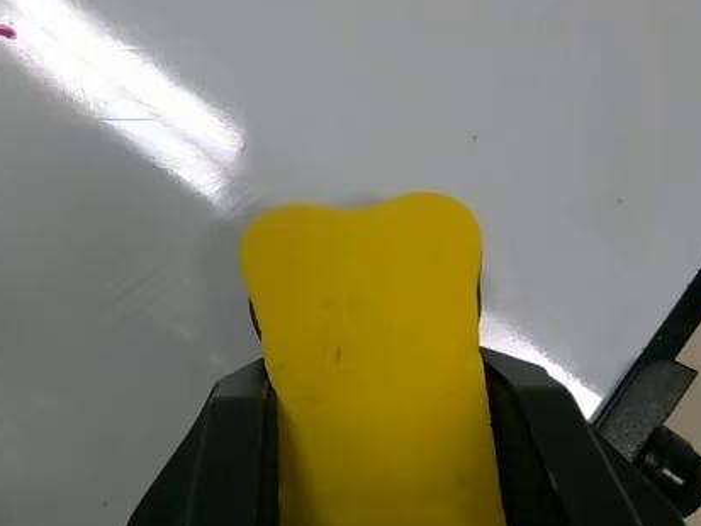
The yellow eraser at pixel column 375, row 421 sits 8.0 cm from the camera.
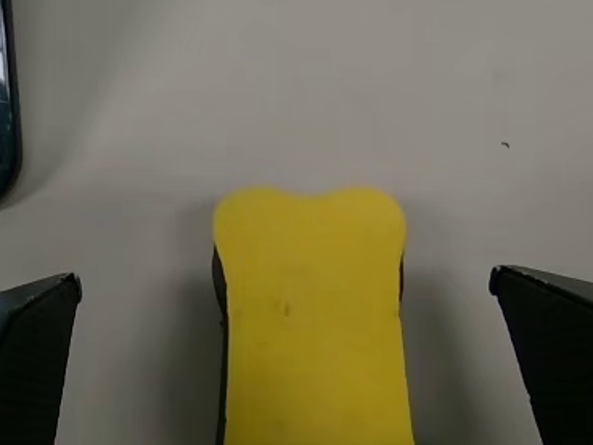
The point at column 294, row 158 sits 14.2 cm from the camera.
